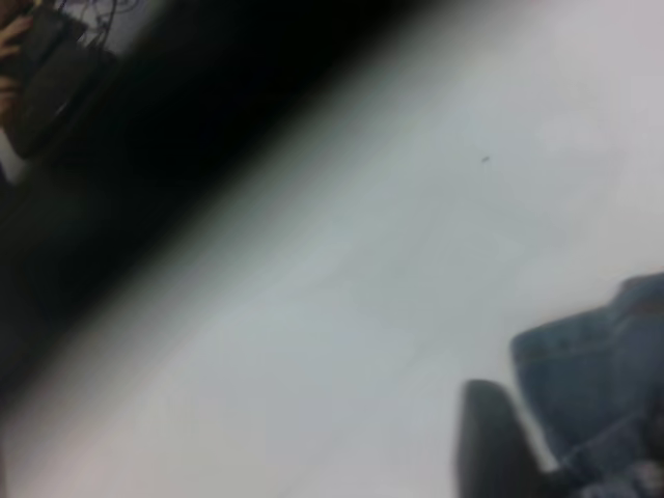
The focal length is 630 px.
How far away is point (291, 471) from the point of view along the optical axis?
0.338 meters

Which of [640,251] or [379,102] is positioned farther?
[379,102]

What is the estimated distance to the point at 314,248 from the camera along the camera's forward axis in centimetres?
41.3

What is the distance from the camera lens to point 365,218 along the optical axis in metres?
0.398

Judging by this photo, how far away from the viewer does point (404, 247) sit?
367 millimetres

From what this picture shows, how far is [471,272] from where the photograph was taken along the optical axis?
330 mm

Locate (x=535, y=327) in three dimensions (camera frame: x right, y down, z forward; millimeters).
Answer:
(97, 34, 294)

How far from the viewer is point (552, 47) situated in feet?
1.234

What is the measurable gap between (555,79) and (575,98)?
0.070 feet

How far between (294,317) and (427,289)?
0.094 metres

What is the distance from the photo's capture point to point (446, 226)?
355 mm

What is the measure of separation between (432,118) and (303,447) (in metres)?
0.218

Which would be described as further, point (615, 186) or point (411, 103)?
point (411, 103)

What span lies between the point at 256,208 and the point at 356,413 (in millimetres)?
192

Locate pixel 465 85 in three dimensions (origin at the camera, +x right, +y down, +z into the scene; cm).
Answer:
(8.9, -10.8, 40.4)

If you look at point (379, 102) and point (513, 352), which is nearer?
point (513, 352)

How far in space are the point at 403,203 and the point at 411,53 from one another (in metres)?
0.130

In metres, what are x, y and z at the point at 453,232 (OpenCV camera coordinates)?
(0.071, -0.012, 0.349)

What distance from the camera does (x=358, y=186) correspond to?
0.417 metres

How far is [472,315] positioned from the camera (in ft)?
1.040

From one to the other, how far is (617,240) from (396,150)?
0.160 meters
